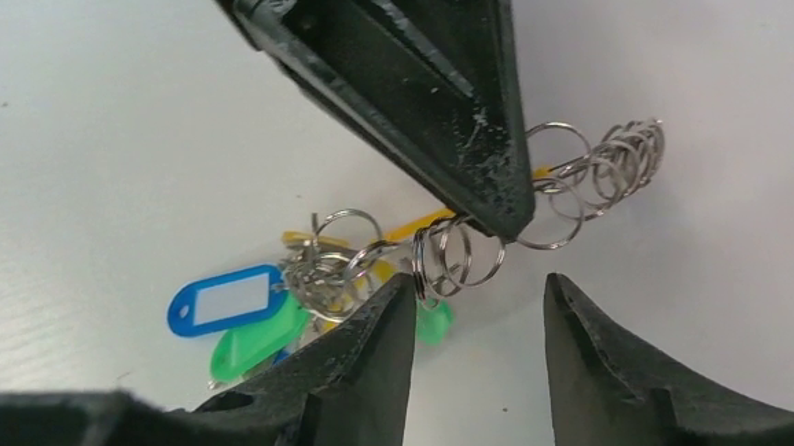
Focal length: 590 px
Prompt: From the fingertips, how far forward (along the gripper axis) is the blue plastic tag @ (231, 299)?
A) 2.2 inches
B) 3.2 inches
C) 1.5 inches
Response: C)

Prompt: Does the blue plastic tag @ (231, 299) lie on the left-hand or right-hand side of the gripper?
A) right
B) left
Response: B)

